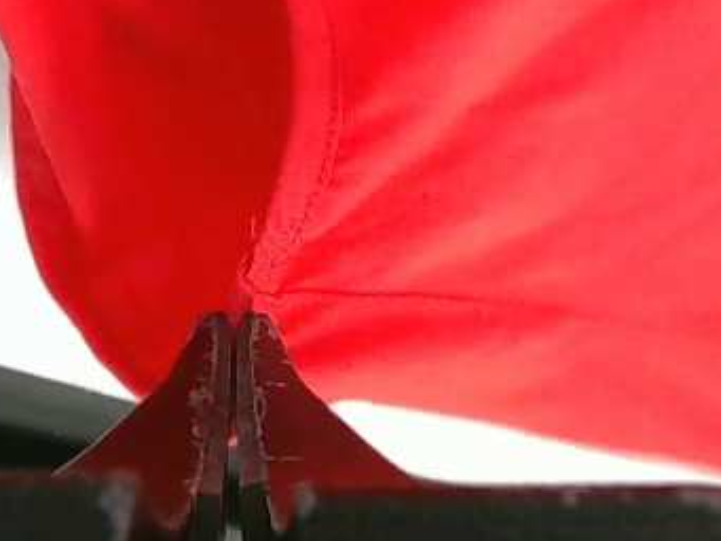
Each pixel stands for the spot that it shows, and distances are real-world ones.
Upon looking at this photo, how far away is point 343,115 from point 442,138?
3.0 cm

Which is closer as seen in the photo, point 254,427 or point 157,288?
point 254,427

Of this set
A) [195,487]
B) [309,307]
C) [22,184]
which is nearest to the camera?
[195,487]

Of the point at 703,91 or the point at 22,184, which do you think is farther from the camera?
the point at 703,91

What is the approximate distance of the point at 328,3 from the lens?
0.187 meters

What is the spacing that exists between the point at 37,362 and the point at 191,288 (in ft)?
0.185

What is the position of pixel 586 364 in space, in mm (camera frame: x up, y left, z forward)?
(-29, -70, 275)

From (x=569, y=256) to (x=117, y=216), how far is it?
0.436 feet

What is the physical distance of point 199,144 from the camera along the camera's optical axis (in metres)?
0.189

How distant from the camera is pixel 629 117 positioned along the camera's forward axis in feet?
0.756

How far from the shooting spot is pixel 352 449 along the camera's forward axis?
0.087 metres

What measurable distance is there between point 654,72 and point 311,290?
0.107 m

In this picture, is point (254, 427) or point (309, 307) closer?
point (254, 427)

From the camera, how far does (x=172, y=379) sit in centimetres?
10.6

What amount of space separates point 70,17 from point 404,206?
0.094 metres

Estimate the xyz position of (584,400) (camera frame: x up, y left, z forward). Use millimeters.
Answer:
(-42, -72, 286)

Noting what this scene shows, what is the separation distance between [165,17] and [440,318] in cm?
11.4

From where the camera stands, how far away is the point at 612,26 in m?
0.214

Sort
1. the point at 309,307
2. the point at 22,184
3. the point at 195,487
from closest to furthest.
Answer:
the point at 195,487, the point at 22,184, the point at 309,307

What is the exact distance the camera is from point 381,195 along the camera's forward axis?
0.209 metres

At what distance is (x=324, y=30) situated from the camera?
18.7cm

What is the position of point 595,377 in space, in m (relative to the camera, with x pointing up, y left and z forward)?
(-0.034, -0.074, 0.280)

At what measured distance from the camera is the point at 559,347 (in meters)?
0.265
